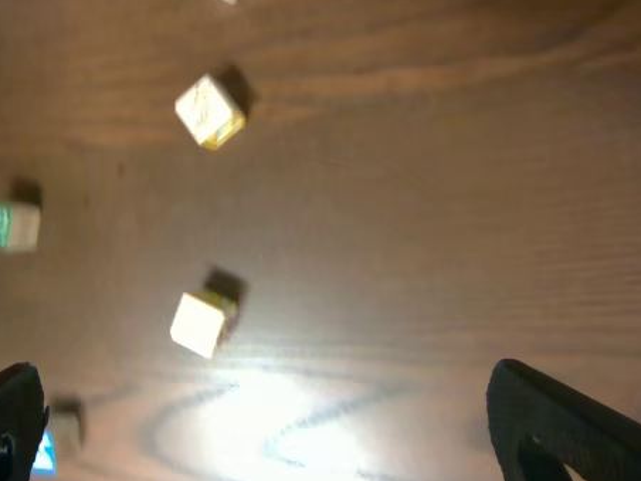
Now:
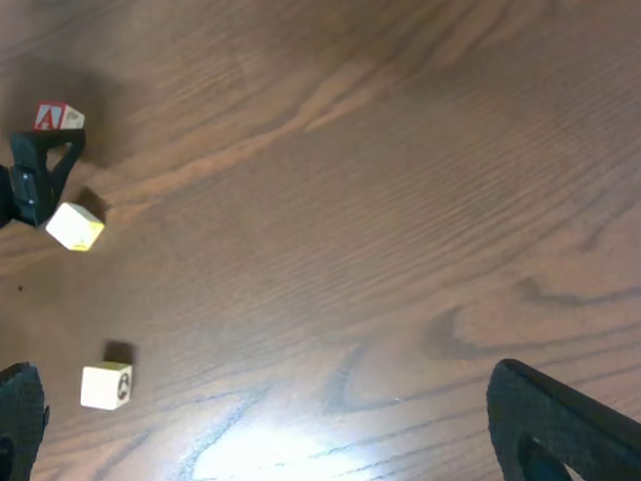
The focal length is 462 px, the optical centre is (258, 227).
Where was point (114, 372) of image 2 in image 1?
[216, 311]
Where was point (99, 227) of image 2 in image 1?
[240, 123]
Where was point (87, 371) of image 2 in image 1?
[185, 299]
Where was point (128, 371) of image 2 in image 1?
[232, 313]
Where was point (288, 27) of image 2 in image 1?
out of view
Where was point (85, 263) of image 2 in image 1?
[209, 162]
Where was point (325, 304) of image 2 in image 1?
[516, 316]
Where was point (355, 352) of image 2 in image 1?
hidden
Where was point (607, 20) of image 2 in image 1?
out of view
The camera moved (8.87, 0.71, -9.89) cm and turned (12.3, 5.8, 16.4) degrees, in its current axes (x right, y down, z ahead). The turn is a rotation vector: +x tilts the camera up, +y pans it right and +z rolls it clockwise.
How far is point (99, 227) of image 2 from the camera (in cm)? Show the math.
Match in image 1: (240, 123)
Lens distortion: small
With the camera's turn undone = (240, 123) rotated by (-12.3, -5.8, -16.4) degrees = (180, 238)
Parallax in x = 180 - 99 = 81 px
Pixels from centre = 180 - 258 = -78 px
Depth = (focal length · move right - pixels from centre · move ahead) / parallax = (462 · 8.87 - (-78) · (-9.89)) / 81 = (4097.94 - 771.42) / 81 = 3326.52 / 81 = 41.1 cm
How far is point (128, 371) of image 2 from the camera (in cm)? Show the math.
Match in image 1: (232, 313)
Lens distortion: small
With the camera's turn undone = (232, 313) rotated by (-12.3, -5.8, -16.4) degrees = (224, 433)
Parallax in x = 224 - 128 = 96 px
Pixels from centre = 224 - 258 = -34 px
Depth = (focal length · move right - pixels from centre · move ahead) / parallax = (462 · 8.87 - (-34) · (-9.89)) / 96 = (4097.94 - 336.26) / 96 = 3761.68 / 96 = 39.2 cm
